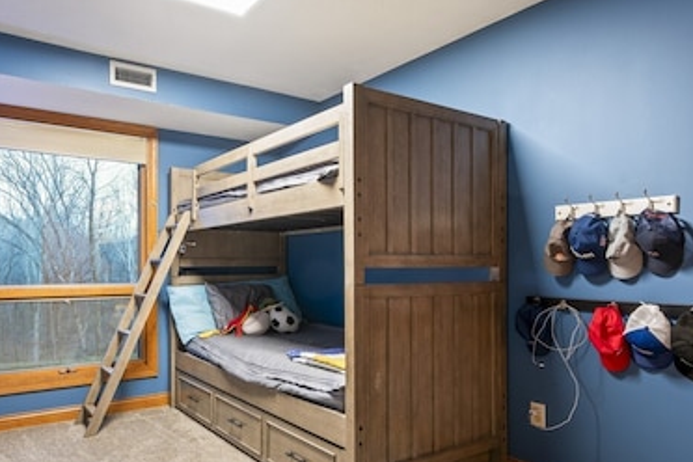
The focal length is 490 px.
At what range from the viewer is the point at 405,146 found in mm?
2434

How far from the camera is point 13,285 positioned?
3041 mm

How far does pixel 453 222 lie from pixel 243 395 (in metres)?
1.52

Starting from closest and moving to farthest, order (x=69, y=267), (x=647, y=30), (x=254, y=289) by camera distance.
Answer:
(x=647, y=30) < (x=69, y=267) < (x=254, y=289)

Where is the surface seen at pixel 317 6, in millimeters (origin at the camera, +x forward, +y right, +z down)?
(2740, -182, -1196)

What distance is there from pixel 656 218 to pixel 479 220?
724 mm

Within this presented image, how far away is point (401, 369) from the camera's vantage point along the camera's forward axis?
7.71 ft

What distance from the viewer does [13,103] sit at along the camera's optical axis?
9.96 ft

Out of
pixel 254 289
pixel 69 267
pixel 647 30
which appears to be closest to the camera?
pixel 647 30

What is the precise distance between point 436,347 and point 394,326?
1.05 feet

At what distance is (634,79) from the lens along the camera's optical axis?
8.34 ft

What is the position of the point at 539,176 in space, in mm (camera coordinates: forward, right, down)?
(2822, 953, -272)

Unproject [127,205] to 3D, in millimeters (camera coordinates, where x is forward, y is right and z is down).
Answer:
(3632, -1724, -200)

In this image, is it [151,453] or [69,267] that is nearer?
[151,453]

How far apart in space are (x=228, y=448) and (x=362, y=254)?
1.55 metres

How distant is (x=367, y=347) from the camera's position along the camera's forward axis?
2.22m

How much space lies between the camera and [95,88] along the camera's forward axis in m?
2.98

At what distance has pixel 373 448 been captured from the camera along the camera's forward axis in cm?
220

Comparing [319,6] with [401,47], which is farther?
[401,47]

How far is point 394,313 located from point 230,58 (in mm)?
2052

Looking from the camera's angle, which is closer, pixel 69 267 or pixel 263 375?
pixel 263 375

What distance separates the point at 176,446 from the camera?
278 cm

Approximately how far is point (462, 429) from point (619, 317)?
2.90 ft
